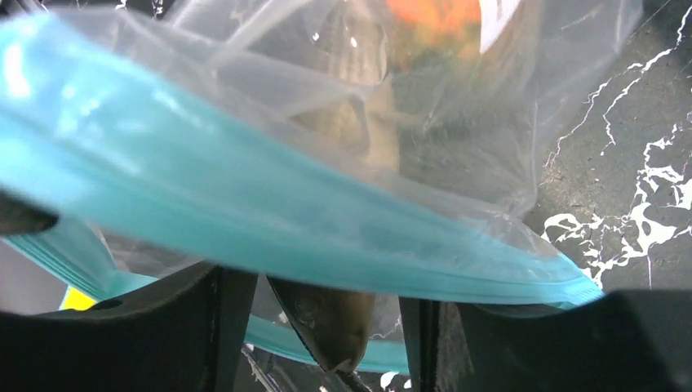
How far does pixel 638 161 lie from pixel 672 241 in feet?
0.18

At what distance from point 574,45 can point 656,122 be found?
73 mm

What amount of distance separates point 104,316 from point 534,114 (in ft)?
0.89

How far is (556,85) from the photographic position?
0.803 feet

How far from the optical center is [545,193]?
0.820ft

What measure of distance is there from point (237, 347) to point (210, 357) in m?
0.02

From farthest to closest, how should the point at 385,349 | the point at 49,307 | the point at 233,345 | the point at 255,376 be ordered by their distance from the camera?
the point at 49,307, the point at 255,376, the point at 385,349, the point at 233,345

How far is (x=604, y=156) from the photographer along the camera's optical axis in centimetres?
23.6

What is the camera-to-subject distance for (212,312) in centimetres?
9.3

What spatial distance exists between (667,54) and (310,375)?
362mm

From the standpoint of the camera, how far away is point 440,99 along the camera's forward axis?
9.92 inches

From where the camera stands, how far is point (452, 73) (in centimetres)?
25.1

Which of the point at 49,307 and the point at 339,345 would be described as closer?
the point at 339,345

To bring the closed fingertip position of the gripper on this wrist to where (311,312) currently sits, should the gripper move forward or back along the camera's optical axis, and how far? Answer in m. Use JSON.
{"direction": "back", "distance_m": 0.022}

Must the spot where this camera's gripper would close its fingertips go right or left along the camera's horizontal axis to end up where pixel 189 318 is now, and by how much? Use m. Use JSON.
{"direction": "left", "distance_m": 0.027}

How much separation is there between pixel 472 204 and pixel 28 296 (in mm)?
573

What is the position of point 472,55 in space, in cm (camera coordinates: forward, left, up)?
(24.9, -9.0, 10.2)

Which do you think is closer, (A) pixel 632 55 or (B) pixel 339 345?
(B) pixel 339 345

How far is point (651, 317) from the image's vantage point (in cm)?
3.3

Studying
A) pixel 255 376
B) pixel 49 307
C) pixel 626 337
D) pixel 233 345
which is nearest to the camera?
pixel 626 337

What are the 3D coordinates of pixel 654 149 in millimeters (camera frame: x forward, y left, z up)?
(227, -199, 33)

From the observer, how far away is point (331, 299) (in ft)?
0.41

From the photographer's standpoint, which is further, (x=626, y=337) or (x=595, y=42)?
(x=595, y=42)

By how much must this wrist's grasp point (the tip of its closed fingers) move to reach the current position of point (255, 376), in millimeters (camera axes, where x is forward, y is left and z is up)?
(194, 80, -156)

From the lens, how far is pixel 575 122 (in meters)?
0.24

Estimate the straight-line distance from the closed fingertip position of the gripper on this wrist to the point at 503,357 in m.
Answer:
0.10

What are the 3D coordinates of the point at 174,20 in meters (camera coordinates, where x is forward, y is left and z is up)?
(0.352, 0.173, 0.180)
